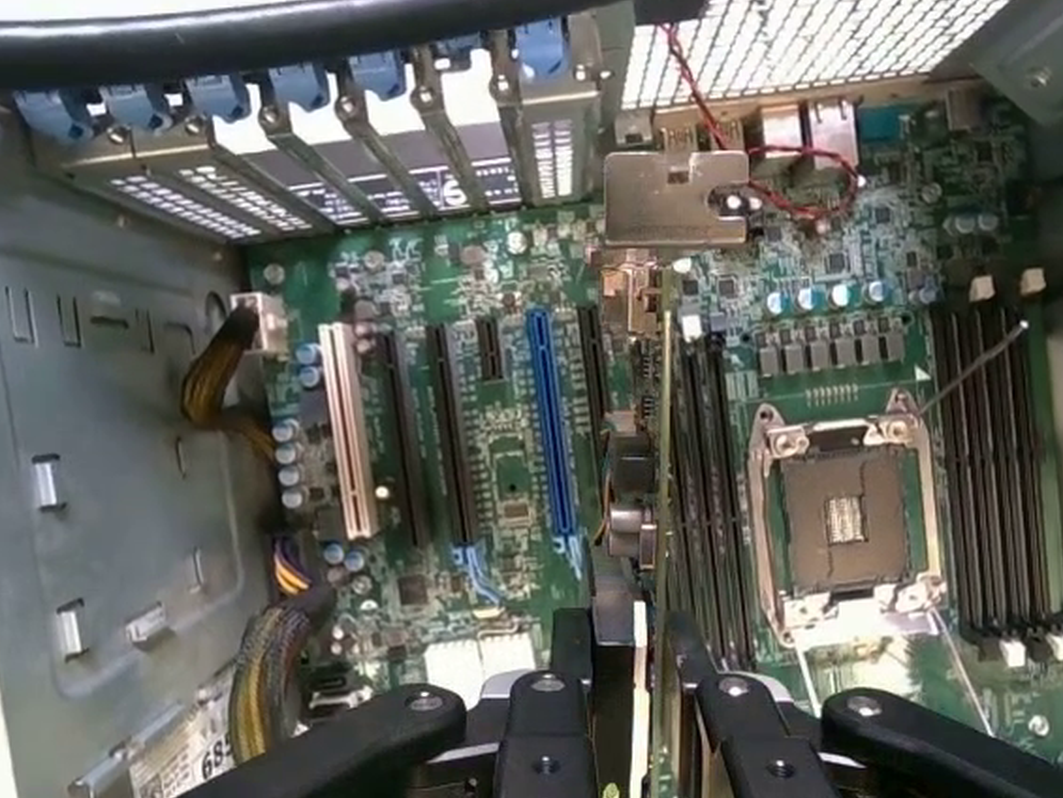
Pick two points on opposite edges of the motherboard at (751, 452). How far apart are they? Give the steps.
Physical size ≈ 31.8 cm
Edges: (280, 493), (1050, 427)
Apparent size = √((1050 - 280)² + (493 - 427)²) = 773 px
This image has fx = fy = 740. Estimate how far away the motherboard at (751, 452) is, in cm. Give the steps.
Depth = focal length × physical size / apparent size = 740 × 31.8 / 773 = 30.4 cm
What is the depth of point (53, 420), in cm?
19.0
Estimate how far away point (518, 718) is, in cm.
9.9
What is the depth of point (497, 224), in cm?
30.2
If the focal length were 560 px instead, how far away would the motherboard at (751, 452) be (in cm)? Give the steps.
Depth = focal length × physical size / apparent size = 560 × 31.8 / 773 = 23.0 cm
